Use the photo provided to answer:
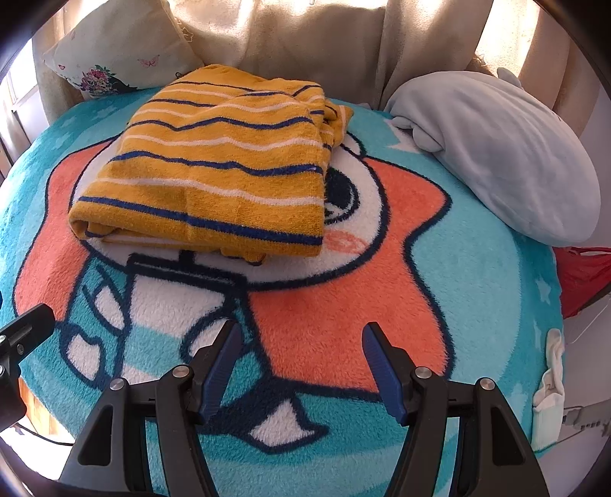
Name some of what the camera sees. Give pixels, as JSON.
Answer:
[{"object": "white cloth", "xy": [550, 378]}, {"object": "pale grey plush pillow", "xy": [496, 152]}]

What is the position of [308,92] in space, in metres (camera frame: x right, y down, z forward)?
(0.007, -0.164, 0.183)

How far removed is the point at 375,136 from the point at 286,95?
6.65 inches

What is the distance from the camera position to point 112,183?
126mm

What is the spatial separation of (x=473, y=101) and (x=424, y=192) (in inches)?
5.83

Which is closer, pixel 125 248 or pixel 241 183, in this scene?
pixel 241 183

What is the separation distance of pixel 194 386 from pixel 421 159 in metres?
0.331

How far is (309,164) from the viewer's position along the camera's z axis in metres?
0.127

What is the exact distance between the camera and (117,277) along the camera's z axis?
5.63 inches

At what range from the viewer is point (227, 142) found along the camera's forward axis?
5.38 inches

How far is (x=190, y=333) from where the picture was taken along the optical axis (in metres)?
0.136

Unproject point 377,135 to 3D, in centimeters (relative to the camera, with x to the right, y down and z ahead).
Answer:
(10.2, -17.4, 27.4)

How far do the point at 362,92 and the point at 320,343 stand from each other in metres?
0.434

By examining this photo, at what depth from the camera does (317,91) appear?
7.27 inches

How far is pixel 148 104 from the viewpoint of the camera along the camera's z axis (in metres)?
0.156

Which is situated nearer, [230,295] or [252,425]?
[252,425]

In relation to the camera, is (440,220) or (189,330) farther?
(440,220)

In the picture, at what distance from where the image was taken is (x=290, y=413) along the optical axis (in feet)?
0.403
